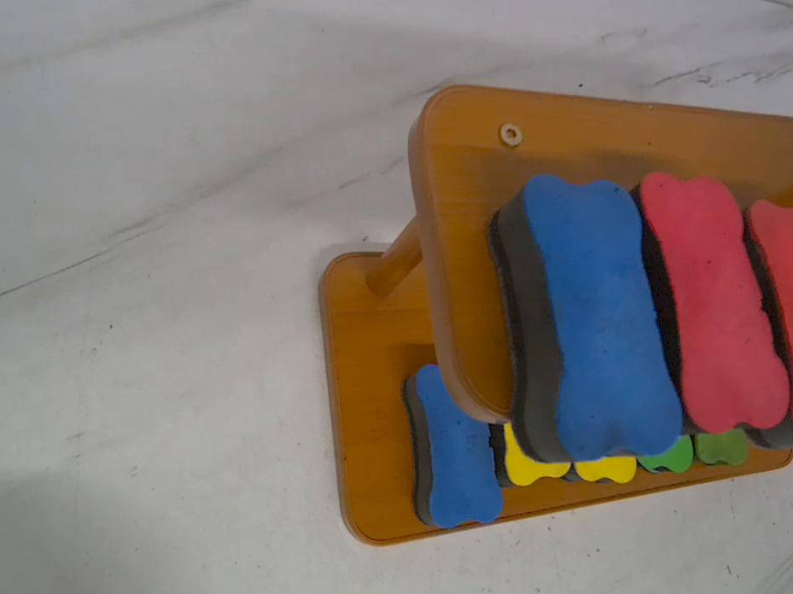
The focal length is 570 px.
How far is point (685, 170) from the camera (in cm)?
19.7
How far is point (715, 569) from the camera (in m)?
0.33
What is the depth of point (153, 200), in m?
0.28
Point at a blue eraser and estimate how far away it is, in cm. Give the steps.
Position in the image: (458, 490)
Edges: (415, 450), (489, 439)
Size in pixels = √((489 − 415)² + (450 − 439)²) = 75 px
Real size ≈ 3.6 cm
Depth = focal length × real size ÷ size in pixels = 570 × 3.6 ÷ 75 = 27.4 cm
